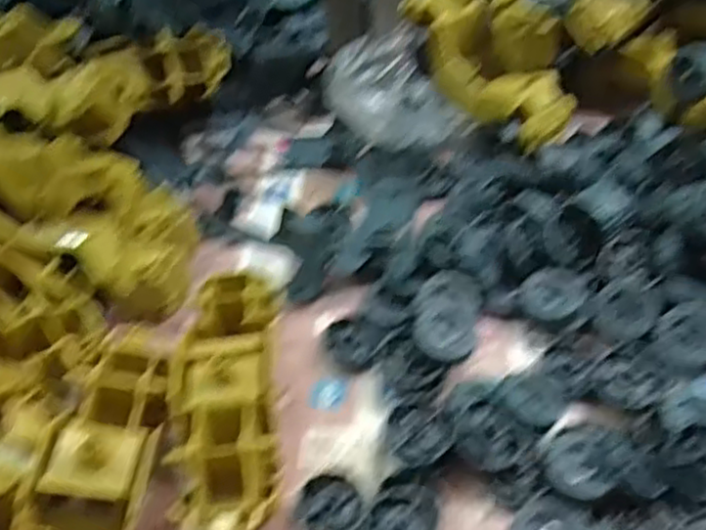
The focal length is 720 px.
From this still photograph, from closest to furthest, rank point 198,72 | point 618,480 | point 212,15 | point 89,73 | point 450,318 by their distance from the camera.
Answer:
point 618,480
point 450,318
point 89,73
point 198,72
point 212,15

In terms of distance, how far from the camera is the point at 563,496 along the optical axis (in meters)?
0.39

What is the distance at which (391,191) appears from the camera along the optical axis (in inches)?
21.94

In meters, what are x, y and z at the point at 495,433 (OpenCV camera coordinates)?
(0.079, 0.093, 0.400)

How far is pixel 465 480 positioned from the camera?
0.40 metres

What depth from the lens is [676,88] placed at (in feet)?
1.83

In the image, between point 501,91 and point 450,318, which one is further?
point 501,91

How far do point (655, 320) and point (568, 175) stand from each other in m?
0.13

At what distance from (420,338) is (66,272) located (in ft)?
0.82

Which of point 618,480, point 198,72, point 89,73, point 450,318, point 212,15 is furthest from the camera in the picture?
point 212,15

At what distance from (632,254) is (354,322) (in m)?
0.19

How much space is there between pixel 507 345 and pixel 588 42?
0.26 meters

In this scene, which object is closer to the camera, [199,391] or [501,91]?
[199,391]

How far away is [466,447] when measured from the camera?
396 mm

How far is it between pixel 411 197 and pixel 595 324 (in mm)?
170

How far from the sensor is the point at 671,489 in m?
0.38

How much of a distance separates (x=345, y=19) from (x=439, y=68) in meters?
0.09

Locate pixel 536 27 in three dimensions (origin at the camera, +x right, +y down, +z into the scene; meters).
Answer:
(0.138, -0.179, 0.546)

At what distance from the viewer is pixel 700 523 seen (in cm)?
37.9

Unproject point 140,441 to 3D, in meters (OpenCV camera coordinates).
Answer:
(-0.117, 0.097, 0.398)

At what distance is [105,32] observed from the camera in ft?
1.97

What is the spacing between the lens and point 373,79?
1.927 ft

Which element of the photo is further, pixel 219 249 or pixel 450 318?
pixel 219 249
